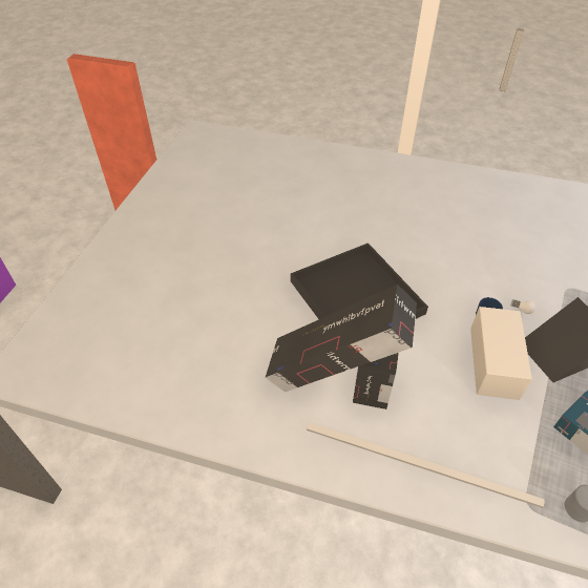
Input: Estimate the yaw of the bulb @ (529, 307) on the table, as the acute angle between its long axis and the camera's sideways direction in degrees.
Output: 23°.
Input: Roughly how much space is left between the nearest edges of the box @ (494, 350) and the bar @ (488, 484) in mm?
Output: 121 mm.
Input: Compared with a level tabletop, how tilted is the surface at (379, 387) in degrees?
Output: 90°.
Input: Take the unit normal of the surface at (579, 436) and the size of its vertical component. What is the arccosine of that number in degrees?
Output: 89°.
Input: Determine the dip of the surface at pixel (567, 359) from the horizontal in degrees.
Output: 40°.
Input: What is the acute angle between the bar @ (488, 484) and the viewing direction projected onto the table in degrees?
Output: 70°.
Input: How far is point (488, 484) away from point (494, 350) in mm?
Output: 176 mm.
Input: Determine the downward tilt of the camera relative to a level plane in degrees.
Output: 48°.
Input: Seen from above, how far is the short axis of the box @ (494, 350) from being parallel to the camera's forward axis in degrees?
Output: 81°.
